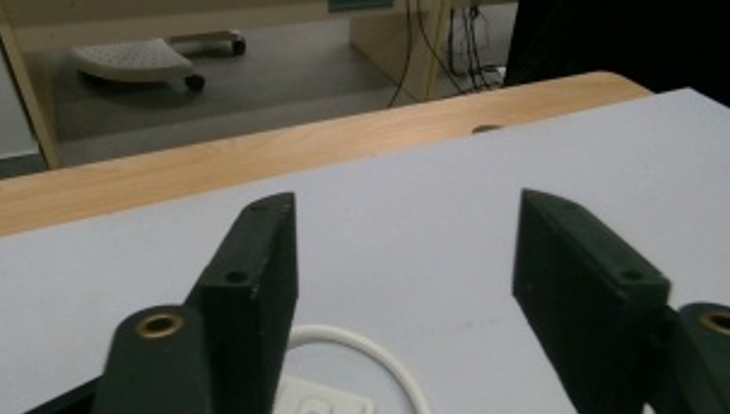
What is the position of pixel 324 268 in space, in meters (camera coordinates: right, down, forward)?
(-0.026, 0.038, 0.325)

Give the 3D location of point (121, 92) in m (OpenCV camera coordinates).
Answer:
(-0.789, -0.371, 1.666)

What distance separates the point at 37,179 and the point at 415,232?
29.1 centimetres

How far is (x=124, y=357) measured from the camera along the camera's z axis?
0.063 metres

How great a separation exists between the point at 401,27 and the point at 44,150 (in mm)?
1096

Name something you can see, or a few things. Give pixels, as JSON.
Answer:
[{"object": "cord", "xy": [384, 362]}]

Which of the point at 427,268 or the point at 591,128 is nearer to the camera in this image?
the point at 427,268

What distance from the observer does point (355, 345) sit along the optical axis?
0.278m

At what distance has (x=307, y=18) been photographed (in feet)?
4.660

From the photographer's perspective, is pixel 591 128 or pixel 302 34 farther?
pixel 302 34

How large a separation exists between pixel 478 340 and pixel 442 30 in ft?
4.786

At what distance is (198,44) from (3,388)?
185.9cm

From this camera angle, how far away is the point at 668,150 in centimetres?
46.9

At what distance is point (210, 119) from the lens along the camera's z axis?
1577 mm

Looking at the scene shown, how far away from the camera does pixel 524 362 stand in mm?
283

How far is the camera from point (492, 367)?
0.918 feet

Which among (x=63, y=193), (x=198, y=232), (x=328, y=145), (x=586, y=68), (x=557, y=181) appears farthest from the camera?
(x=586, y=68)

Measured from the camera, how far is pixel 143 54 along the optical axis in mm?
1660
